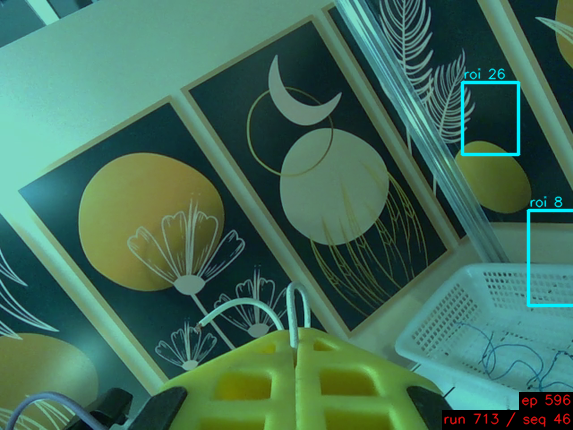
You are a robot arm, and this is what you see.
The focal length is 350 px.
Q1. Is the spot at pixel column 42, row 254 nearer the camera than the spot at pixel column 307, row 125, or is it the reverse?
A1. The spot at pixel column 42, row 254.

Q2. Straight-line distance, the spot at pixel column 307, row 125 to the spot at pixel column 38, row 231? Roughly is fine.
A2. 21 inches.

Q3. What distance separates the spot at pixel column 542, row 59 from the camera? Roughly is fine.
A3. 21 inches.

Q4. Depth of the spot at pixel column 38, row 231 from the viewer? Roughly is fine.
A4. 24 inches.

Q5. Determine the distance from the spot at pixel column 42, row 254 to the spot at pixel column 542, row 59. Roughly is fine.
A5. 34 inches.

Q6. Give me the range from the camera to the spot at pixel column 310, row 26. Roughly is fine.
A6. 29 inches.

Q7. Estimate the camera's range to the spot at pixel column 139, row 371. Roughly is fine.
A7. 26 inches.

